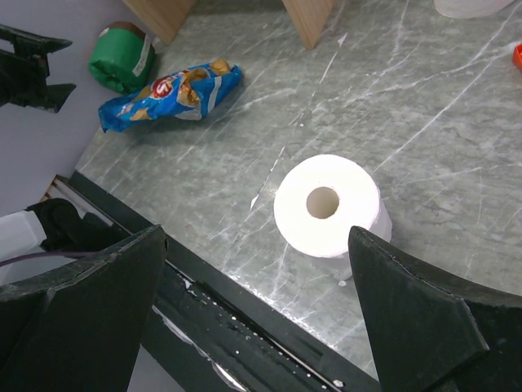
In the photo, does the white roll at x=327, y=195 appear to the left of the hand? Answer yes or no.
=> No.
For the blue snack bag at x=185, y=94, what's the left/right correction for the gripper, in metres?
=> 0.123 m left.
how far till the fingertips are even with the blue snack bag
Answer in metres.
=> 0.349 m.
